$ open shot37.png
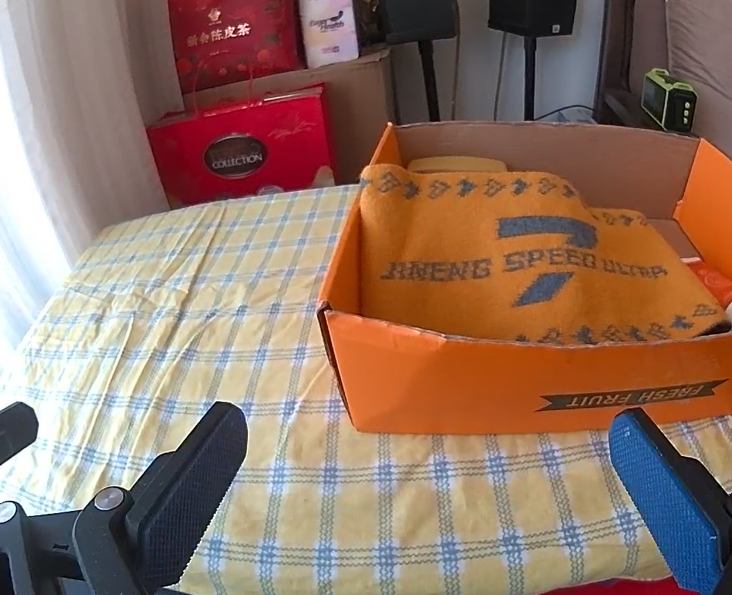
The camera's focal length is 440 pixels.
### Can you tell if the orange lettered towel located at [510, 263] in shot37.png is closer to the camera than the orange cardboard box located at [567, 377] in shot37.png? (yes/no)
no

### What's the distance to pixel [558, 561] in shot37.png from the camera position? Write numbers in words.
sixteen centimetres

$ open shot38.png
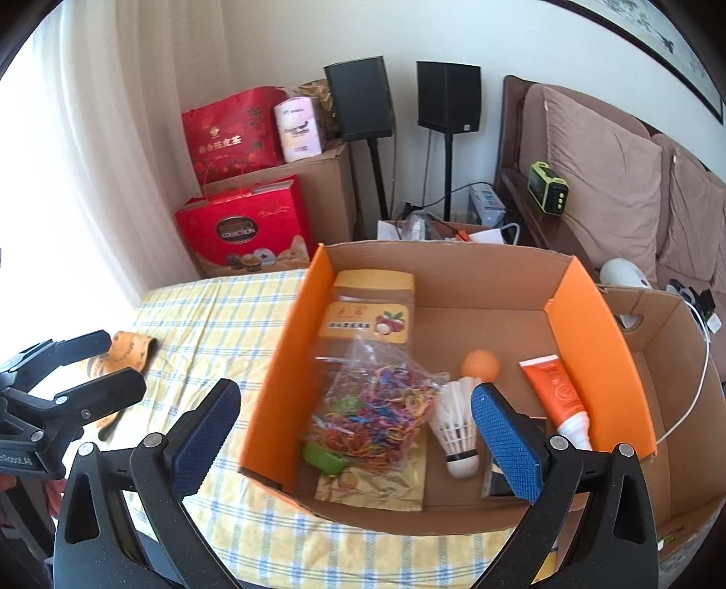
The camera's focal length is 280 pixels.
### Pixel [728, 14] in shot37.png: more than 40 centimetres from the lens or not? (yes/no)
yes

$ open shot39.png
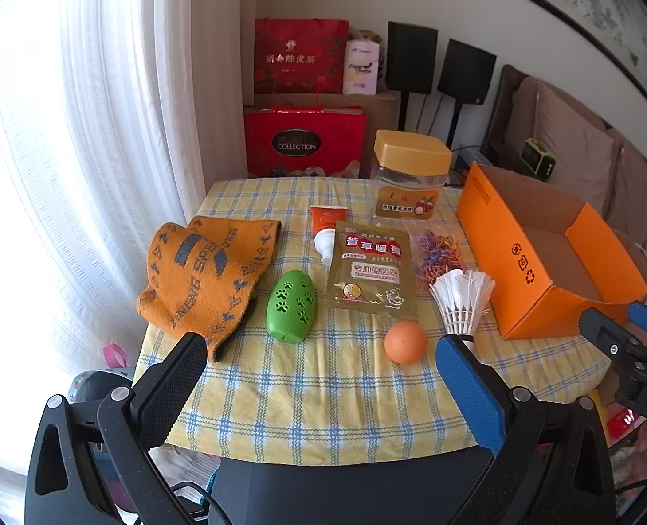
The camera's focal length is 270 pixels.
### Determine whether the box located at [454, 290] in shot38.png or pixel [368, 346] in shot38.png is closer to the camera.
pixel [368, 346] in shot38.png

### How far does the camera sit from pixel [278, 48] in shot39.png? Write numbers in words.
fifty centimetres

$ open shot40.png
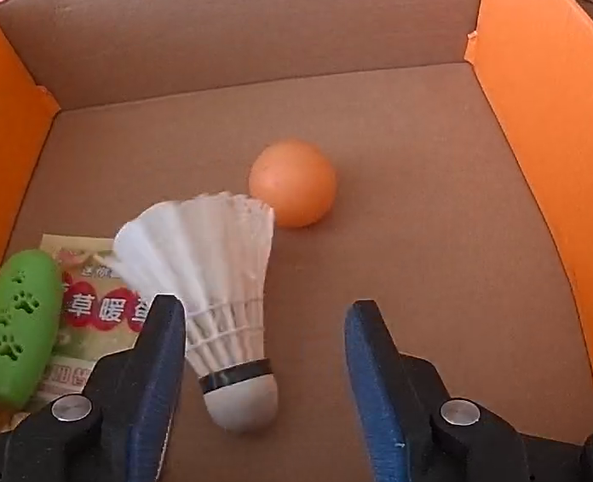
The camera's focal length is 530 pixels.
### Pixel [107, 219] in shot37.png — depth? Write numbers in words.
fifty-seven centimetres

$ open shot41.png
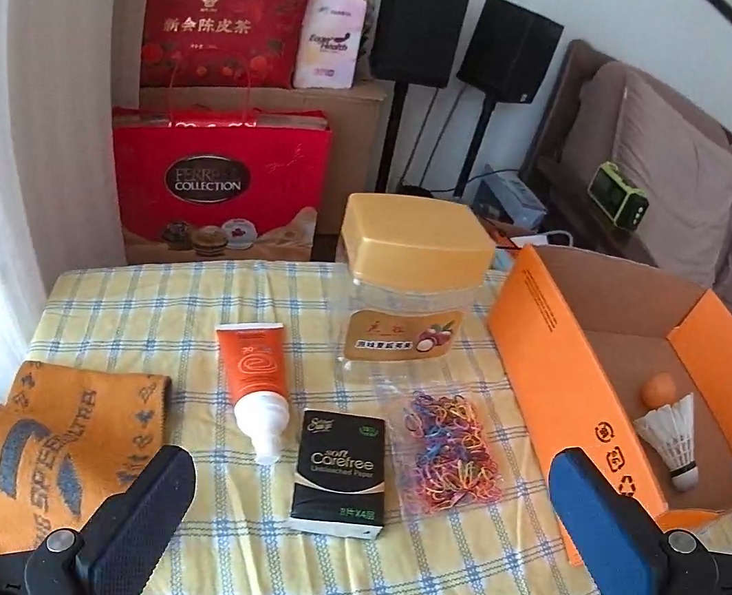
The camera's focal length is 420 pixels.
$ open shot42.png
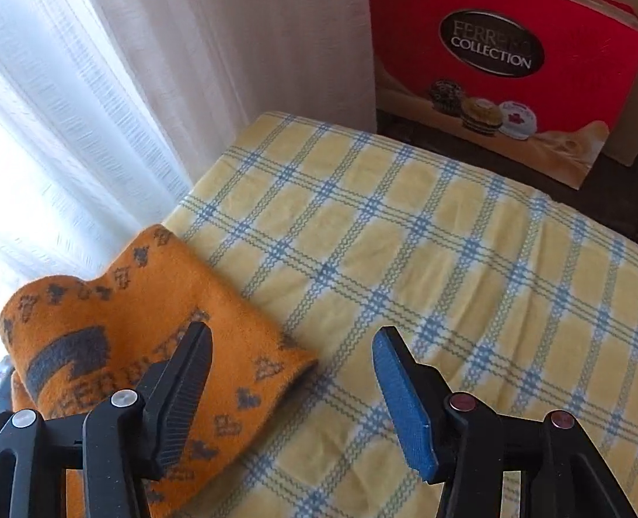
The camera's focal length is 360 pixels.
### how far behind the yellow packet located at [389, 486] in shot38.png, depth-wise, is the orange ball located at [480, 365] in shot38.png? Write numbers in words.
four centimetres

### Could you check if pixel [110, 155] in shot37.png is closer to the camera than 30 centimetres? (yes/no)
no

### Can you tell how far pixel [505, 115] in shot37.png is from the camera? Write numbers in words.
one hundred one centimetres

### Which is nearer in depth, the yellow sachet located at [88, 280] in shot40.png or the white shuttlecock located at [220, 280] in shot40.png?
the white shuttlecock

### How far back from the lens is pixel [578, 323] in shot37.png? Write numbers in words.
twenty centimetres

